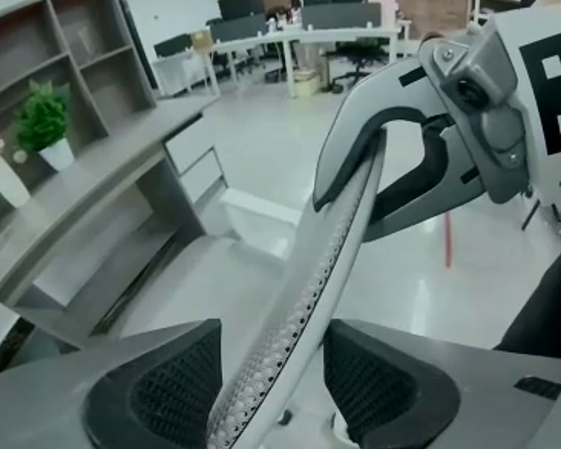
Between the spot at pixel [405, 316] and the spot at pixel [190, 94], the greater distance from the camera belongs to the spot at pixel [190, 94].
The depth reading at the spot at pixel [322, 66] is 2.54 m.
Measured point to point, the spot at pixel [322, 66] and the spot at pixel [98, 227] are 2.95 m apart.
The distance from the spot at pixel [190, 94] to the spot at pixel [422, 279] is 4.15 m.
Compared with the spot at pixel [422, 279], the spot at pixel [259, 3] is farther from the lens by 1.01 m.
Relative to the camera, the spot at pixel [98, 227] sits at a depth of 0.82 m.
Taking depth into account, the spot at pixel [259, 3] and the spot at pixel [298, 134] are 1.67 m apart.
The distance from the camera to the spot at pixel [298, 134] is 1.96 m.
